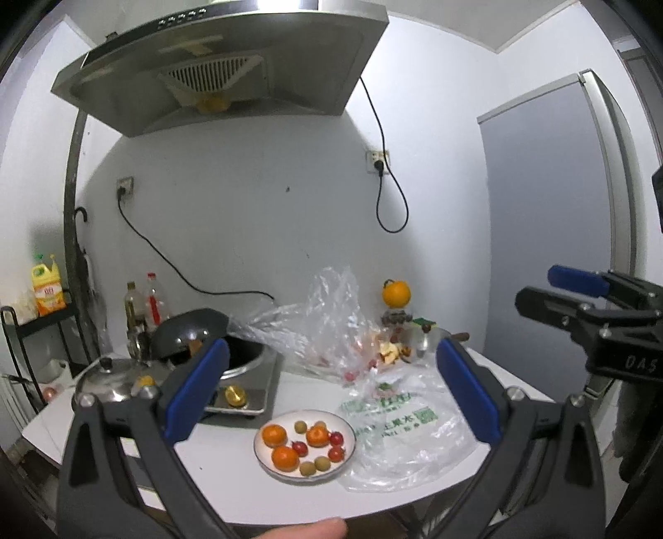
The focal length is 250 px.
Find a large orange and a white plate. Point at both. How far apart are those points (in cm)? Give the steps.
Large orange: at (397, 294), depth ~ 80.8 cm
White plate: at (309, 416), depth ~ 44.3 cm
Offset across the image ~ 33.3 cm
Depth offset = 80.8 - 44.3 = 36.5 cm
Distance = sqrt(offset across the image**2 + depth offset**2) = sqrt(33.3**2 + 36.5**2) = 49.4 cm
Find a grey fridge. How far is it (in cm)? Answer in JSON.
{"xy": [537, 195], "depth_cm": 53.3}
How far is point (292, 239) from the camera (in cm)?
86.9
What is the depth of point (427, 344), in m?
0.668
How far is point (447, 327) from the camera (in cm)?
100.9
